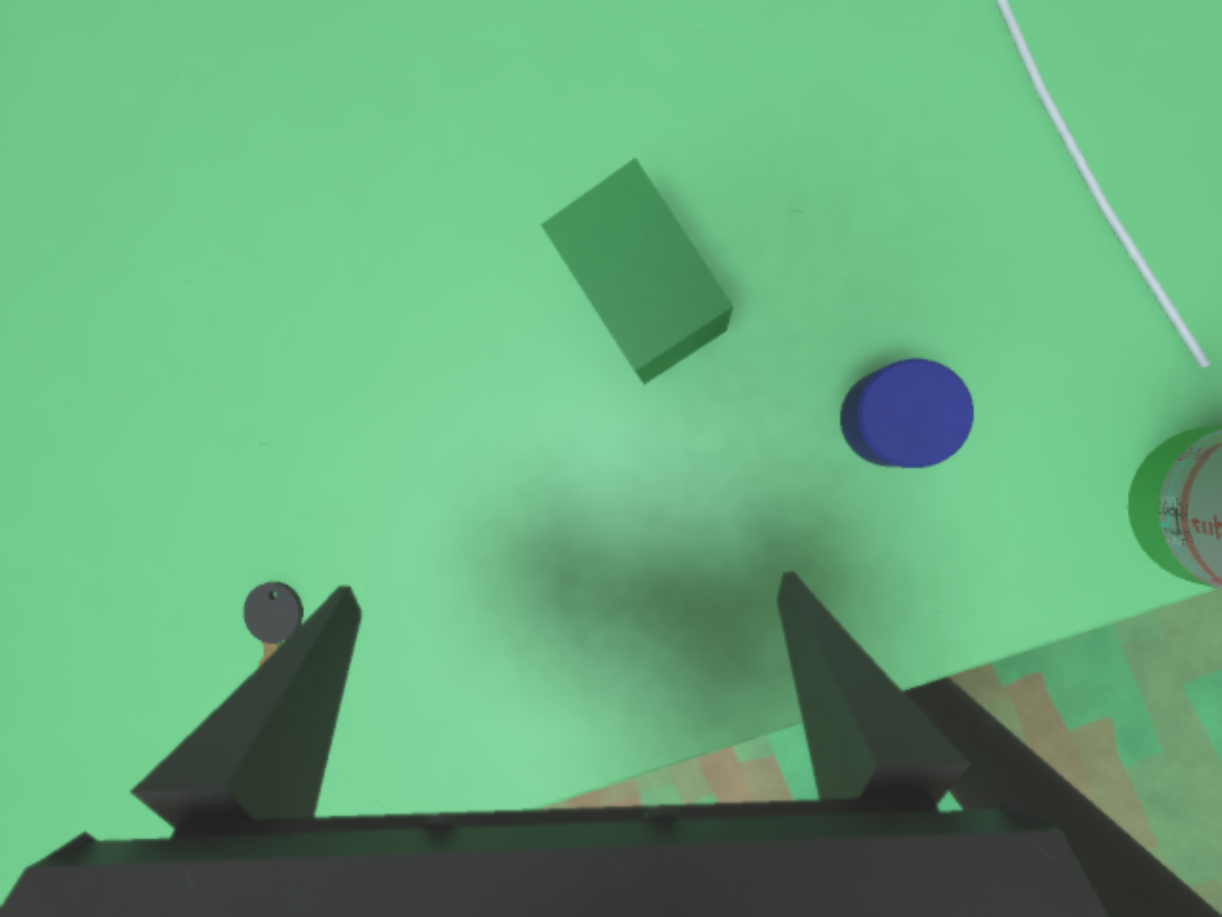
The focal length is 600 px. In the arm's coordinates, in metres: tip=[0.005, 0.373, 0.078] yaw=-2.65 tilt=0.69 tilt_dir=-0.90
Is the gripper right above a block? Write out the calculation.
Block: at (640, 272)
Where the gripper would land, going straight down: (619, 535)
Gap right in the picture ≈ 0.015 m
Gap up in the picture ≈ 0.095 m
Picture right, in the arm's axes = (cos(yaw), sin(yaw)) = (cos(-2.65), sin(-2.65)) = (-0.882, -0.472)
Picture up, in the arm's axes = (-sin(yaw), cos(yaw)) = (0.472, -0.882)
Move = gap right × picture right + gap up × picture up = 0.015 × (-0.882, -0.472) + 0.095 × (0.472, -0.882) = (0.032, -0.091) m
Target = tip + move = (0.005, 0.373) + (0.032, -0.091) = (0.037, 0.282) m
Length of the move = √(0.032² + (-0.091)²) = 0.096 m
Lined up (within 0.02 m)? 0.096 ≥ 0.02, so no
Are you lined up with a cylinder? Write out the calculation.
Cylinder: at (907, 415)
Where the gripper would land, going straight down: (619, 535)
Gap right in the picture ≈ 0.104 m
Gap up in the picture ≈ 0.044 m
Picture right, in the arm's axes = (cos(yaw), sin(yaw)) = (cos(-2.65), sin(-2.65)) = (-0.882, -0.472)
Picture up, in the arm's axes = (-sin(yaw), cos(yaw)) = (0.472, -0.882)
Move = gap right × picture right + gap up × picture up = 0.104 × (-0.882, -0.472) + 0.044 × (0.472, -0.882) = (-0.071, -0.088) m
Target = tip + move = (0.005, 0.373) + (-0.071, -0.088) = (-0.066, 0.285) m
Length of the move = √((-0.071)² + (-0.088)²) = 0.113 m
Lined up (within 0.02 m)? 0.113 ≥ 0.02, so no
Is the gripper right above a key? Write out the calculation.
Key: at (272, 614)
Where the gripper would land, going straight down: (619, 535)
Gap right in the picture ≈ -0.156 m
Gap up in the picture ≈ -0.033 m
Picture right, in the arm's axes = (cos(yaw), sin(yaw)) = (cos(-2.65), sin(-2.65)) = (-0.882, -0.472)
Picture up, in the arm's axes = (-sin(yaw), cos(yaw)) = (0.472, -0.882)
Move = gap right × picture right + gap up × picture up = -0.156 × (-0.882, -0.472) + (-0.033) × (0.472, -0.882) = (0.122, 0.103) m
Target = tip + move = (0.005, 0.373) + (0.122, 0.103) = (0.127, 0.476) m
Length of the move = √(0.122² + 0.103²) = 0.160 m
Lined up (within 0.02 m)? 0.160 ≥ 0.02, so no
